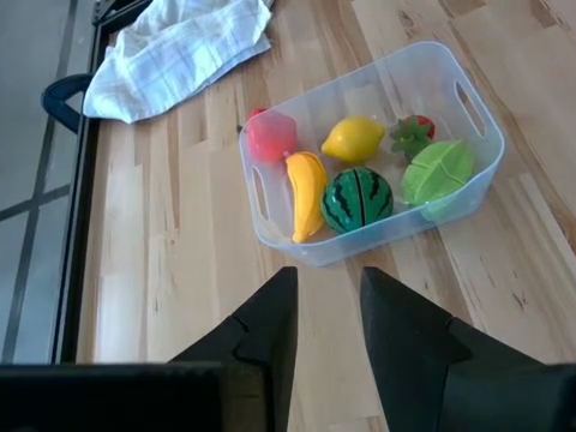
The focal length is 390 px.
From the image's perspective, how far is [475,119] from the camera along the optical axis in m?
0.370

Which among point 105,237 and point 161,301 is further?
point 105,237

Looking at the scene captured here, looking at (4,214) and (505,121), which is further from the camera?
(4,214)

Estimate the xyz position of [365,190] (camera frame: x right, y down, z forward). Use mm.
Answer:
(65, -22, 324)

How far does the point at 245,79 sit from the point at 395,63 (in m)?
0.208

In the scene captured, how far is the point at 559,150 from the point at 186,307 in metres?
0.381

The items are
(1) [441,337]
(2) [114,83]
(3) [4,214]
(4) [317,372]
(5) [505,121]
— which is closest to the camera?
(1) [441,337]

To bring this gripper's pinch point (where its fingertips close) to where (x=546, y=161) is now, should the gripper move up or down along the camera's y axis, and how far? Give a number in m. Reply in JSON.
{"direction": "up", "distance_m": 0.068}

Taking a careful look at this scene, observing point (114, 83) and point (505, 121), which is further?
point (114, 83)

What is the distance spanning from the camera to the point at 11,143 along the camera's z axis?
8.048 ft

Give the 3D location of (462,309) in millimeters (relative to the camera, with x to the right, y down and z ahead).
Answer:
(140, 74, 305)

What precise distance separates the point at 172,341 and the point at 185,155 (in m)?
0.233

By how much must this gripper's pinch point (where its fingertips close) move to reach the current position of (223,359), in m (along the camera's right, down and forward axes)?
(-0.024, 0.002, -0.049)

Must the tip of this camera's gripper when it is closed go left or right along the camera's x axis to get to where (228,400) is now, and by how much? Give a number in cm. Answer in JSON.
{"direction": "left", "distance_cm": 2.0}

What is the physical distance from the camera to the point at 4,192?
2265mm

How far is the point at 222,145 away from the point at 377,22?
245 mm

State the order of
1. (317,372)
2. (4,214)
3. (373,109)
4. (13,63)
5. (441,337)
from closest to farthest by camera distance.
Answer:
(441,337) → (317,372) → (373,109) → (4,214) → (13,63)

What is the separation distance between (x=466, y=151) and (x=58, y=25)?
11.225ft

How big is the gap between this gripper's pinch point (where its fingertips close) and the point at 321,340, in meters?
0.244

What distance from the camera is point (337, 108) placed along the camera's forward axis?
0.414 m

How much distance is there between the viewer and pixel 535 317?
0.284 m

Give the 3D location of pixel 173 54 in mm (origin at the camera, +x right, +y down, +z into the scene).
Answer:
(-161, -227, 551)

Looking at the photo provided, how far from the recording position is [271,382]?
2.53 inches

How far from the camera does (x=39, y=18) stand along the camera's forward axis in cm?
304.1

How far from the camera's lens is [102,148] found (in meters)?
0.572

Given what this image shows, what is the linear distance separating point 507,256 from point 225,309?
0.259 metres

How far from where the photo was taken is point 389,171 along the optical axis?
368mm
